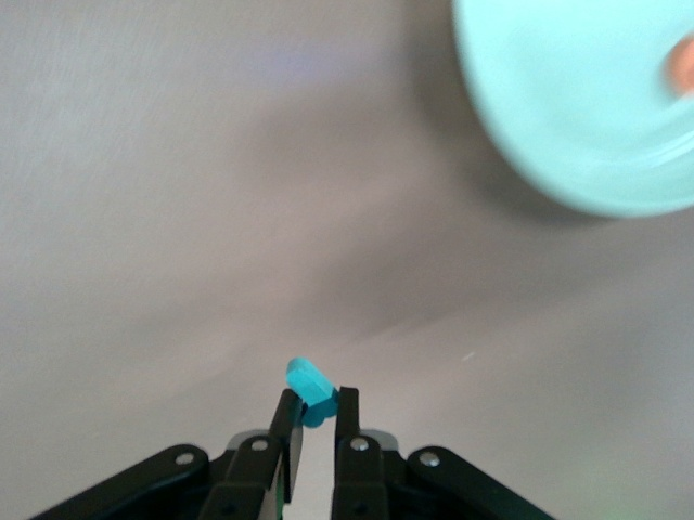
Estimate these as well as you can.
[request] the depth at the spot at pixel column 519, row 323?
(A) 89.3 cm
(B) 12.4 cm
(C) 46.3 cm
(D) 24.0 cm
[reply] D
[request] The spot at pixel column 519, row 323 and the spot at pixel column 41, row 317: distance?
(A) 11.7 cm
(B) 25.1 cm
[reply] B
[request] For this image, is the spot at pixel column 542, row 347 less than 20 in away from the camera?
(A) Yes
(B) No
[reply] A
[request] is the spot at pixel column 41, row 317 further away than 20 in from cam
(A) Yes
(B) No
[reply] B
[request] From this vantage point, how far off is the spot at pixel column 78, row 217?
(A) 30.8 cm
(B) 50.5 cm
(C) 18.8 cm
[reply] C
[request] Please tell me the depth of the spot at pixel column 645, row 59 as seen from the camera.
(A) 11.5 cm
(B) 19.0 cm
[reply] B
